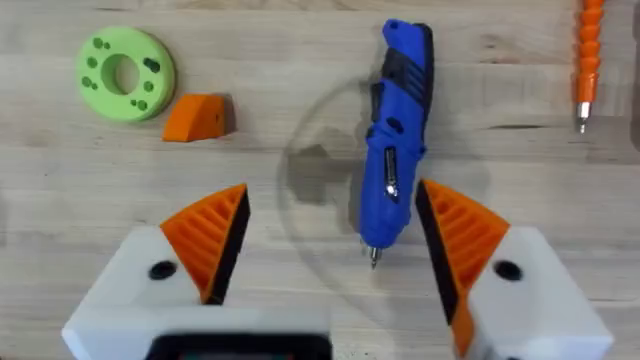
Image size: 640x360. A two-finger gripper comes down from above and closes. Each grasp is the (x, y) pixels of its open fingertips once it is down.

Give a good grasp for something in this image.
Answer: [[128, 134], [133, 73]]

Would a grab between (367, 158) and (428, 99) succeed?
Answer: No

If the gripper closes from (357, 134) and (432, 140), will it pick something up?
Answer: Yes

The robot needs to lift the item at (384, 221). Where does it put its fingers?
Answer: [[353, 135], [435, 141]]

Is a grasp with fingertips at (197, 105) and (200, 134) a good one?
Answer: No

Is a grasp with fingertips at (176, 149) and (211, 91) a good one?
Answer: Yes

